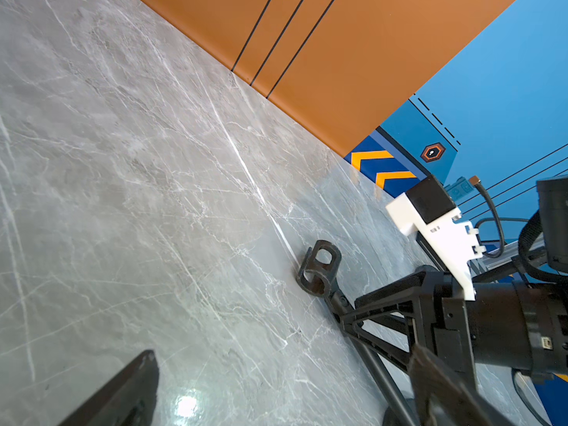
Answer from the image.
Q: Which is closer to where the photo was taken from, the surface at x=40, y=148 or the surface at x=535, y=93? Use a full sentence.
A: Of the two, the surface at x=40, y=148 and the surface at x=535, y=93, the one nearest the camera is the surface at x=40, y=148.
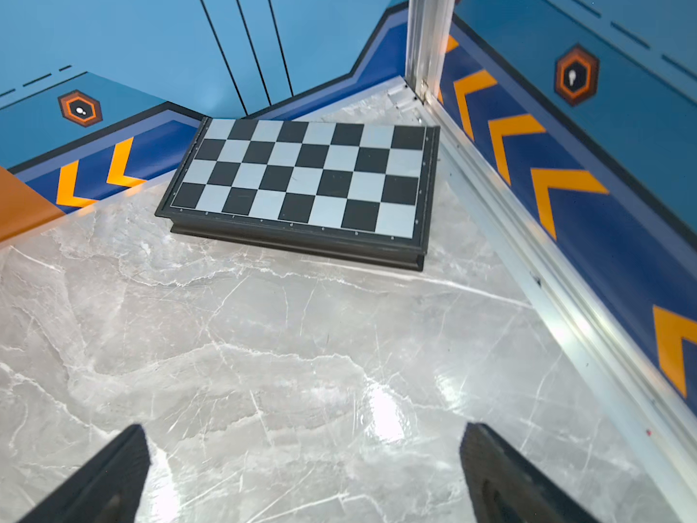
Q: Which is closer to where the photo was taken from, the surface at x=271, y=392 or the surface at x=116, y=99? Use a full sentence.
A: Of the two, the surface at x=271, y=392 and the surface at x=116, y=99, the one nearest the camera is the surface at x=271, y=392.
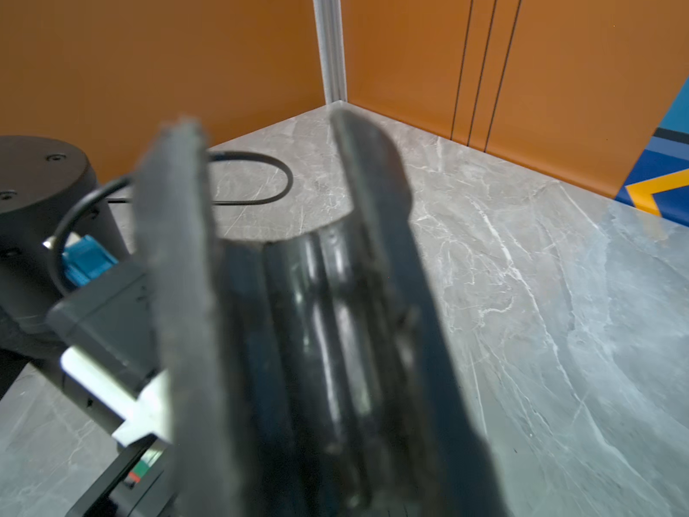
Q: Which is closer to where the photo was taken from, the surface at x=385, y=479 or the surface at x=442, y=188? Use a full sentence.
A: Of the two, the surface at x=385, y=479 and the surface at x=442, y=188, the one nearest the camera is the surface at x=385, y=479.
